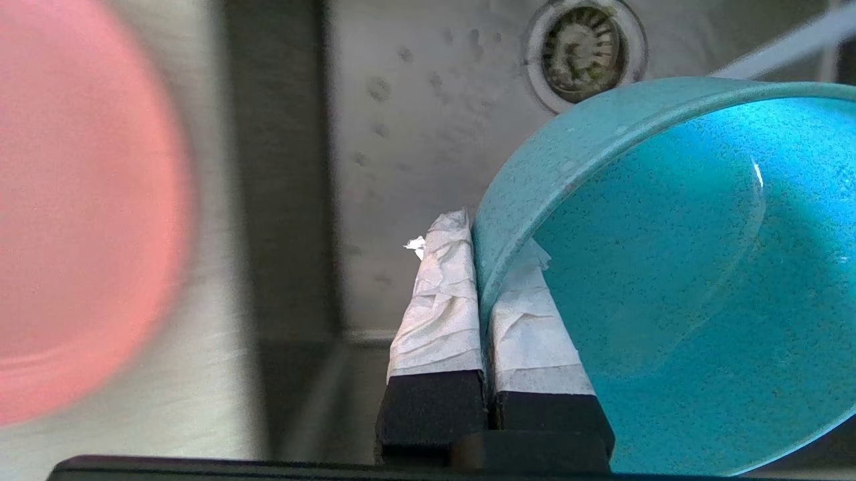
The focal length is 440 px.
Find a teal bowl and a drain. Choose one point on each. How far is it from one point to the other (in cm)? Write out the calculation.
Teal bowl: at (714, 331), depth ≈ 17.5 cm
Drain: at (586, 52), depth ≈ 41.0 cm
Difference in the image plane ≈ 22.1 cm
Depth difference = 41.0 - 17.5 = 23.5 cm
Distance = √(difference in the image plane² + depth difference²) = √(22.1² + 23.5²) = 32.3 cm
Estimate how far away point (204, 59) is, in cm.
19.4
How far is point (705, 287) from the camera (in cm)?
17.6
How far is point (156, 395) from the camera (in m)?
0.21
